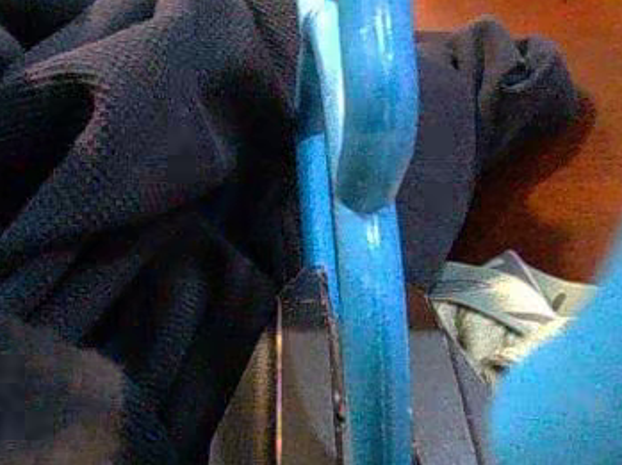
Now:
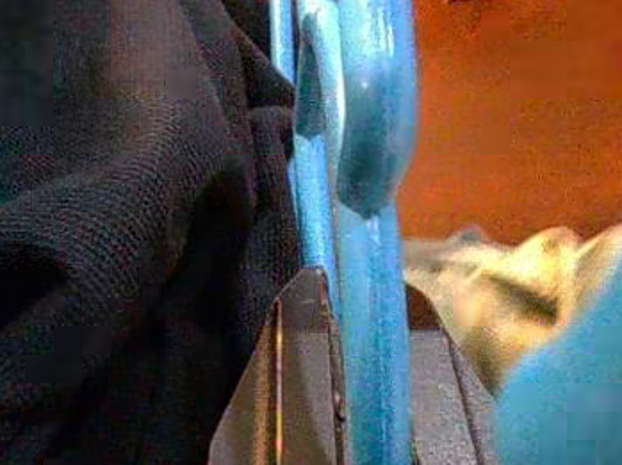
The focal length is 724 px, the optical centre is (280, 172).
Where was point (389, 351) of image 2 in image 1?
moved
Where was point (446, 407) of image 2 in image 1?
on the gripper
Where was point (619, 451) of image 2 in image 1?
on the gripper
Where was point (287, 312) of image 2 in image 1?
on the gripper
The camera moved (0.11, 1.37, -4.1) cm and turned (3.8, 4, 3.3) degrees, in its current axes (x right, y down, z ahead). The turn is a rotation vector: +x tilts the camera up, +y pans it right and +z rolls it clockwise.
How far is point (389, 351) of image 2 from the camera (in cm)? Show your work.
Same point in image 1: it moved, so can't triangulate
Estimated depth ≈ 5.8 cm
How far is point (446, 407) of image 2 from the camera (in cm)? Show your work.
Same point in image 1: it moves with the camera, so can't triangulate
Estimated depth ≈ 6.8 cm
